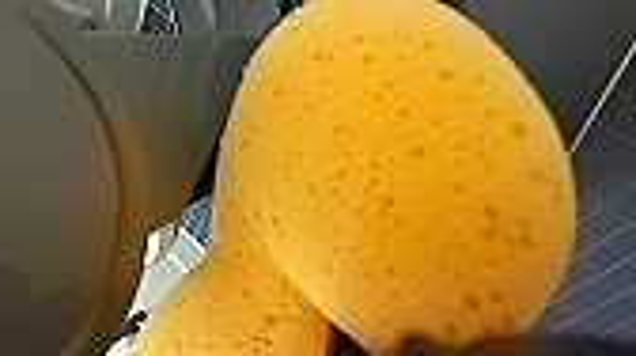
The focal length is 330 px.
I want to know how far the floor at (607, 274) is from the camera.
Its depth is about 0.568 m.
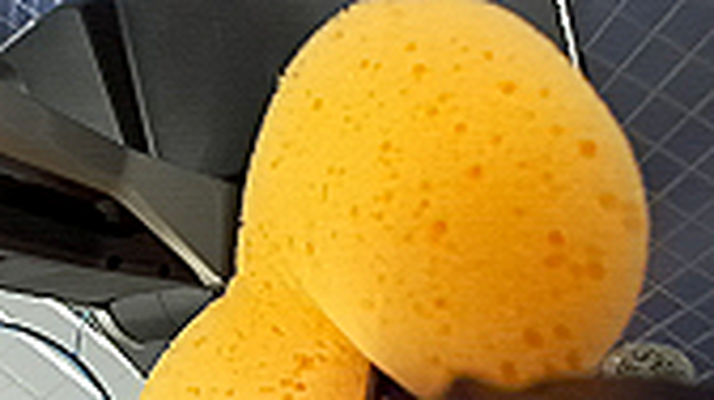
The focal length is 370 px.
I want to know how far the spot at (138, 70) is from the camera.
Its depth is about 0.419 m.
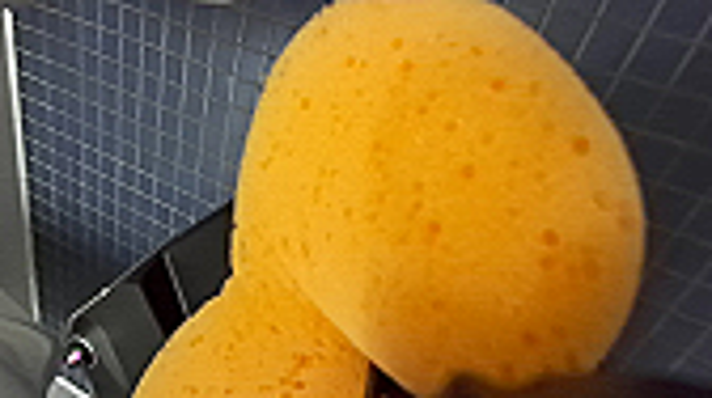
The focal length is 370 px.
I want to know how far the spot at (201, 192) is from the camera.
Its depth is about 0.745 m.
